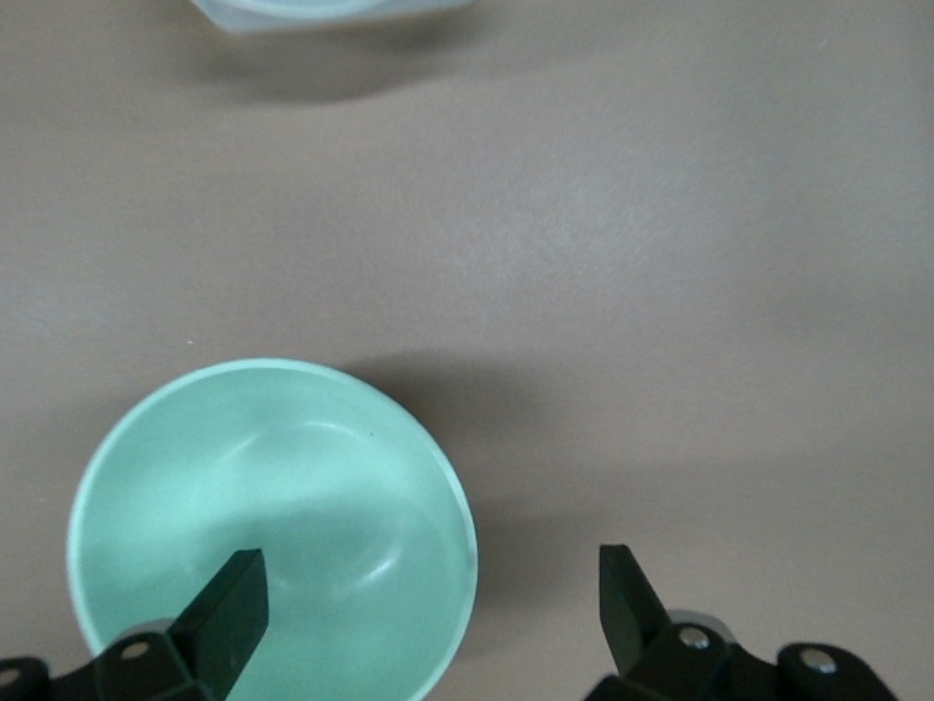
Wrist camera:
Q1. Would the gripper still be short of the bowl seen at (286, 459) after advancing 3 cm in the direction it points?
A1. yes

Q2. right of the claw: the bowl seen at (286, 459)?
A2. no

